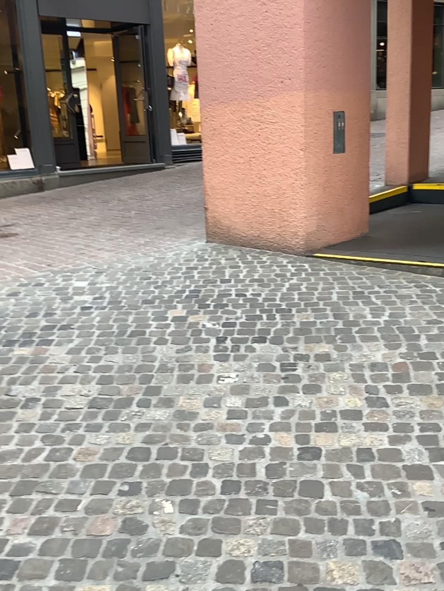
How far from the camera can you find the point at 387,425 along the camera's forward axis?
2.77 m

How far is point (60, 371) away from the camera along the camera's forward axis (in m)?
3.41

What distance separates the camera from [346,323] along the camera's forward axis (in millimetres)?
3791

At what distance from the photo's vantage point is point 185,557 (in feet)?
6.91

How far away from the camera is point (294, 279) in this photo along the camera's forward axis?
460 centimetres

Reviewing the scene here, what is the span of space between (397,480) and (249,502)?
53cm

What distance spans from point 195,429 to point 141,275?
2.26 m

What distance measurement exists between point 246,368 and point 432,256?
2.10 meters

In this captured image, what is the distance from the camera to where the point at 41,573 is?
81.9 inches

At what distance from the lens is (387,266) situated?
4724 mm

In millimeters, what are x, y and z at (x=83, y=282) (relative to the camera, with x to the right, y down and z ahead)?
(-978, -94, 4824)

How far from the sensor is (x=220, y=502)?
2353 mm

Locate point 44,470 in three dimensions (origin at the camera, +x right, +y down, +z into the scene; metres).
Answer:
(-0.68, 0.67, 2.61)

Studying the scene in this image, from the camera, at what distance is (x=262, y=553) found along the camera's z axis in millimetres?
2097

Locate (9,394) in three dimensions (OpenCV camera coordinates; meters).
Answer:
(-1.00, 0.47, 3.22)
